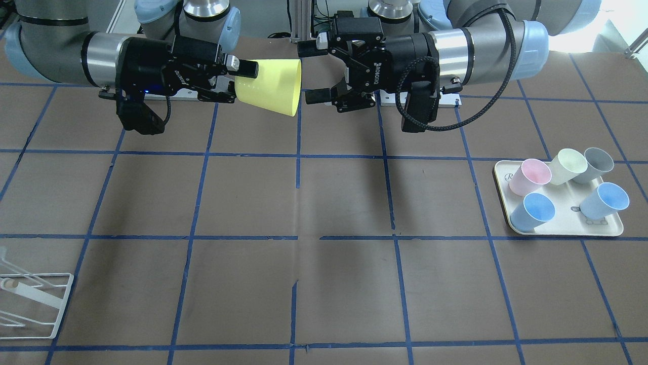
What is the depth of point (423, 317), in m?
0.77
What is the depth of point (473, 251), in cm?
85.4
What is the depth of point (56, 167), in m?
0.91
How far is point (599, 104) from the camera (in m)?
1.11
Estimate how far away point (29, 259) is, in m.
0.80
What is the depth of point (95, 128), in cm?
98.5
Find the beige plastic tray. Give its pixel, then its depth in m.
(533, 203), 0.875 m
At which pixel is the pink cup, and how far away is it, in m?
(531, 173), 0.923 m
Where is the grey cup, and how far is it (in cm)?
(599, 163), 93.3 cm
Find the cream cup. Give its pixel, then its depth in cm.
(568, 163), 93.8 cm
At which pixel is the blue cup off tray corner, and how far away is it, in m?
(536, 209), 0.877 m
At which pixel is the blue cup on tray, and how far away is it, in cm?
(604, 201), 85.8 cm
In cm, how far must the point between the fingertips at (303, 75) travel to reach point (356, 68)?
7.5
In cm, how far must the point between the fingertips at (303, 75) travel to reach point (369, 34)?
11.1
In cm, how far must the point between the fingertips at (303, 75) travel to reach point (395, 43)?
12.9
